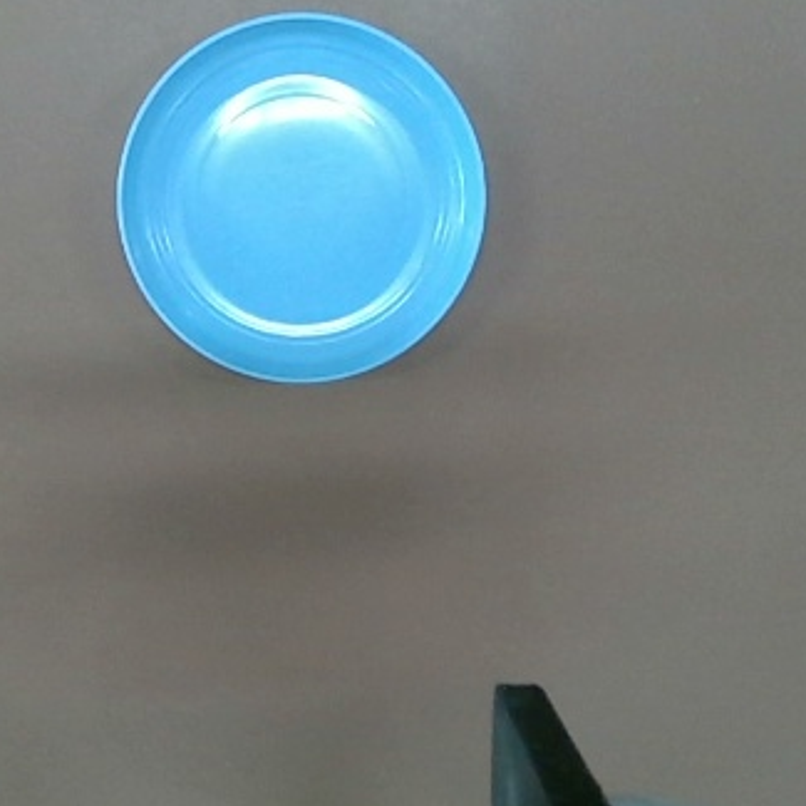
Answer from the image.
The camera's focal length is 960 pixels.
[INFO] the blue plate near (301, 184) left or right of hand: right
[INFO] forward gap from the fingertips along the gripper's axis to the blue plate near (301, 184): 14.8 in
